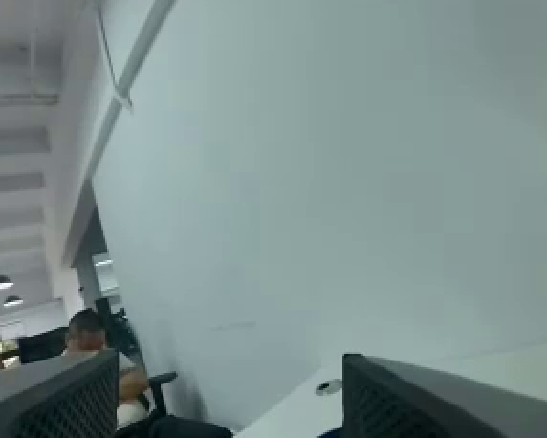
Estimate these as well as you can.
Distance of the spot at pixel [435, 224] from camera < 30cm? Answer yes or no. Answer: No
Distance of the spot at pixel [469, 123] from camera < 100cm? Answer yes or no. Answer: Yes
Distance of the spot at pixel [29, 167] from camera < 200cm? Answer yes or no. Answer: No
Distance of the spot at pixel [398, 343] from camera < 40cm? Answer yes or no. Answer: No
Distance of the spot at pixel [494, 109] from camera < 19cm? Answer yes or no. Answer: No
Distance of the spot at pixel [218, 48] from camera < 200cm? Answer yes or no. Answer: Yes
